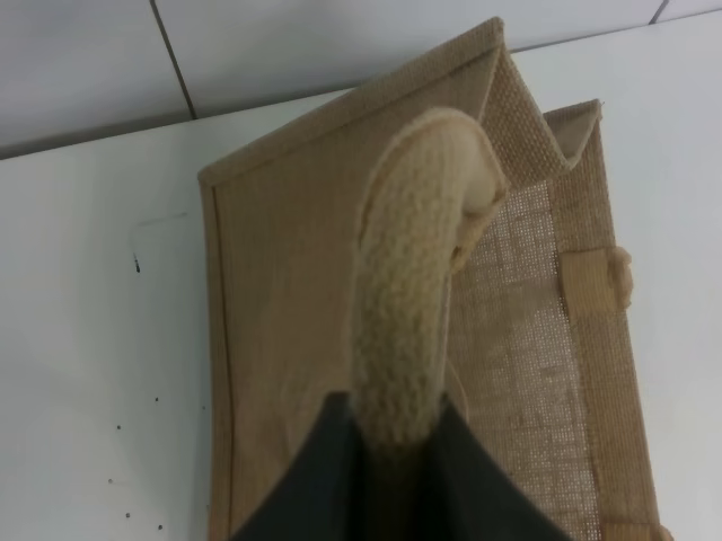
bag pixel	292,293
